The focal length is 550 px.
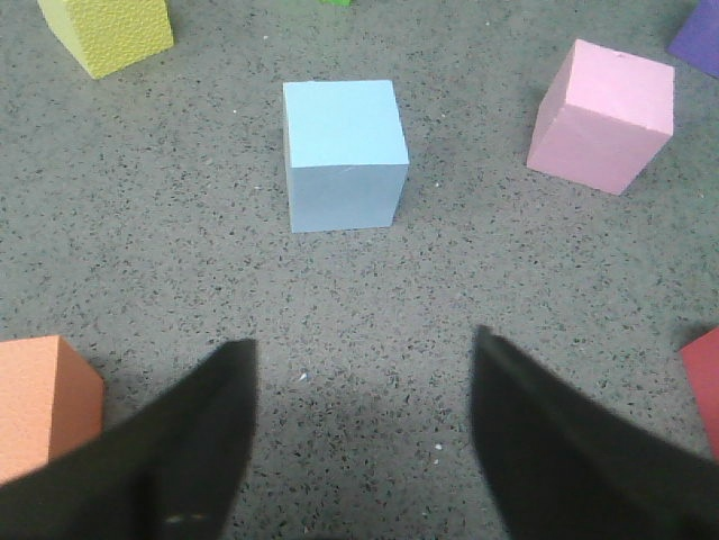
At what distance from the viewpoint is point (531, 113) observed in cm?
39.1

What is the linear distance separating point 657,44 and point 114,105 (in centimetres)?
41.3

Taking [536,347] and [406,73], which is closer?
[536,347]

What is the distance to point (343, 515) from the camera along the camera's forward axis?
0.815 ft

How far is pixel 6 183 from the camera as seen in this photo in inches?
12.50

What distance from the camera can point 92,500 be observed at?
0.207 feet

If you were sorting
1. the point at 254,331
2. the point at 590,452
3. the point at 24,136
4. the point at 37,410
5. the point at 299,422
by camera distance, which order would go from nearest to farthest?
the point at 590,452
the point at 37,410
the point at 299,422
the point at 254,331
the point at 24,136

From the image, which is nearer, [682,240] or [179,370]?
[179,370]

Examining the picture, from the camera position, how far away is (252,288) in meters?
0.300

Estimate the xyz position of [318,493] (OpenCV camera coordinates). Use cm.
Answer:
(-1.9, 11.3, 25.2)

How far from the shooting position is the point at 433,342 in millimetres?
295

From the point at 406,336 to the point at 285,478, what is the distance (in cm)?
9.2

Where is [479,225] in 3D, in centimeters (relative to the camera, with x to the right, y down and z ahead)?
(7.3, -1.2, 33.8)

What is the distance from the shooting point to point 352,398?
0.275m

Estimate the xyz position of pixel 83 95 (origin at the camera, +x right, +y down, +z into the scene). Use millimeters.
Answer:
(-178, -96, 357)

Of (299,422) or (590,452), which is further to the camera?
(299,422)

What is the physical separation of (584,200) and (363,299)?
0.534 feet

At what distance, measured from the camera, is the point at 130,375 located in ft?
0.886

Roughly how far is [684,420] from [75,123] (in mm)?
387

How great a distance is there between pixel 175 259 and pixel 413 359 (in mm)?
141

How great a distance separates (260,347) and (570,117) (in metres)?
0.217

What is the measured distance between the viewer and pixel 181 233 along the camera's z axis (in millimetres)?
313

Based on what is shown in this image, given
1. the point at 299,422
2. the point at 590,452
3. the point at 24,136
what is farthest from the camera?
the point at 24,136
